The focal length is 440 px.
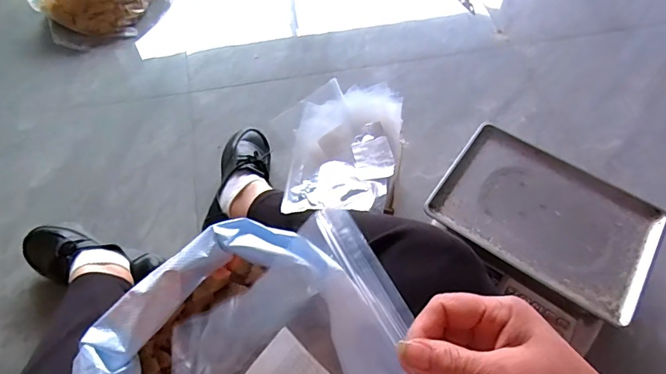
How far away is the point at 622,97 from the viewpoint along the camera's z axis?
1.044 meters

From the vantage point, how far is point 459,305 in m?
0.275

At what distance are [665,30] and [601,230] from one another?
35.83 inches

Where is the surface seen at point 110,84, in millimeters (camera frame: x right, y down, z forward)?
(-526, -243, 1047)

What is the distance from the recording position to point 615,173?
0.937m

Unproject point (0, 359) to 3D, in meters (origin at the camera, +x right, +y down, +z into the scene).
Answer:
(-0.541, 0.282, 0.723)

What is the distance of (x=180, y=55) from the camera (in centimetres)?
109.3

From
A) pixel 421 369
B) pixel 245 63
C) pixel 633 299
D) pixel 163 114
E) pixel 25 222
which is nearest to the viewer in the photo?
pixel 421 369

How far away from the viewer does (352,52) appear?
111.2cm

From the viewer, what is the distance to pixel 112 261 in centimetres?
68.9

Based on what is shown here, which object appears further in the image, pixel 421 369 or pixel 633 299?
pixel 633 299

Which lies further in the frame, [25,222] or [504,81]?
[504,81]

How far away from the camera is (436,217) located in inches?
28.90

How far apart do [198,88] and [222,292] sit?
0.710m

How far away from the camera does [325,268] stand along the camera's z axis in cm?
39.5

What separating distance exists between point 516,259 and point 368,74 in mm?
557

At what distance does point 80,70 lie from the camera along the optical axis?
1.069 m

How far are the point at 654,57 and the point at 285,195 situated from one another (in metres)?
1.128

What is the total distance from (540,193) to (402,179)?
26.5 cm

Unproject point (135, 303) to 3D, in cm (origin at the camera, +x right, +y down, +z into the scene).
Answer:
(-16.8, 9.9, 37.7)

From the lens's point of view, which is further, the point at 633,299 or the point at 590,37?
the point at 590,37

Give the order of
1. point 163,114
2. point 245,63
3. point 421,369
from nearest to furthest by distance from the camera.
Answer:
point 421,369 → point 163,114 → point 245,63

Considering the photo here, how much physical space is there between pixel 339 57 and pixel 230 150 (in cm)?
40.7
